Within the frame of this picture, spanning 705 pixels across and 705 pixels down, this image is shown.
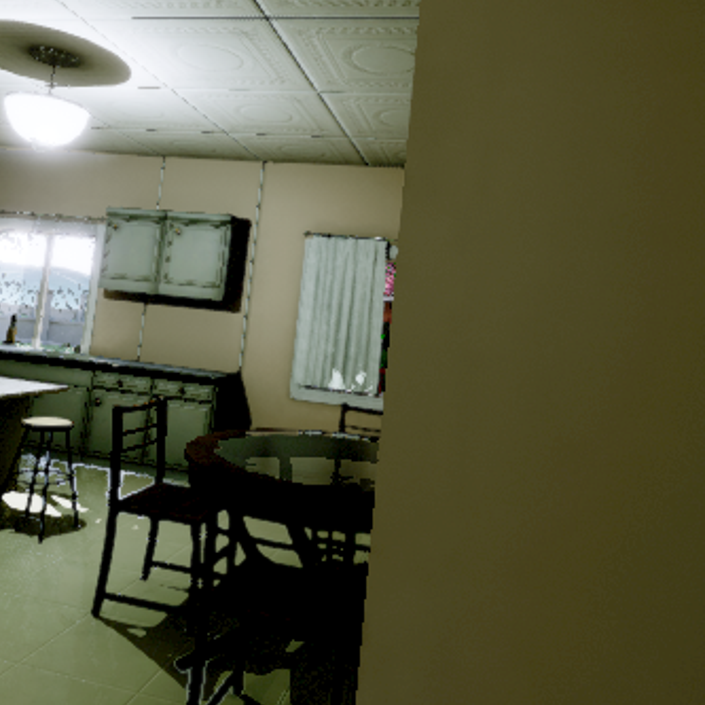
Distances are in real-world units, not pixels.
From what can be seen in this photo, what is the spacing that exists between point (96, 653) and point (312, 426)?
3.25m

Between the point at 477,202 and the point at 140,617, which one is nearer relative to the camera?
the point at 477,202

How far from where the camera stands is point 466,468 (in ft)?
3.02

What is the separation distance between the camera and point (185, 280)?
231 inches

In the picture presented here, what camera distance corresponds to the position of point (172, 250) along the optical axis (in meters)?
5.87

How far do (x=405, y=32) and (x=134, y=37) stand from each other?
1.47 metres

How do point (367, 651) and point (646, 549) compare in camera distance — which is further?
point (367, 651)

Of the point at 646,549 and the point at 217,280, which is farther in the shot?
the point at 217,280

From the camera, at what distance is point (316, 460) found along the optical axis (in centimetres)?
602

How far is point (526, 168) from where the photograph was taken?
0.89m

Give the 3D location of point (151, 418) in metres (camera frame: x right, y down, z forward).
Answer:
(-1.67, 0.50, 5.71)

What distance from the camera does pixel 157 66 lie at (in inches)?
149

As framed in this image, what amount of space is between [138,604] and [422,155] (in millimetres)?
2813

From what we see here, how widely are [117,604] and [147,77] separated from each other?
9.69 ft

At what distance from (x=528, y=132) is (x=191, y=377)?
16.4 ft

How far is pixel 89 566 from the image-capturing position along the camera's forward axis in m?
3.74

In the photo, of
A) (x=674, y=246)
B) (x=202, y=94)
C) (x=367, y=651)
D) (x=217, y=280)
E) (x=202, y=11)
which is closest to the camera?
(x=674, y=246)

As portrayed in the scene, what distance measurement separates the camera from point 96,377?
5.80 m

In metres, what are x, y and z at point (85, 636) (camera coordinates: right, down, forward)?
(-1.12, 1.15, 3.01)

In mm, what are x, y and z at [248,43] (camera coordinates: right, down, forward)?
(-546, -1632, 3333)

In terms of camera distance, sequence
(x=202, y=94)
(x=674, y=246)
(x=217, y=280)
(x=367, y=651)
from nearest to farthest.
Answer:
(x=674, y=246), (x=367, y=651), (x=202, y=94), (x=217, y=280)

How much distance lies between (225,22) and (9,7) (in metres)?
1.11

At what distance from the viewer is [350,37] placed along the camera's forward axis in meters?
3.15
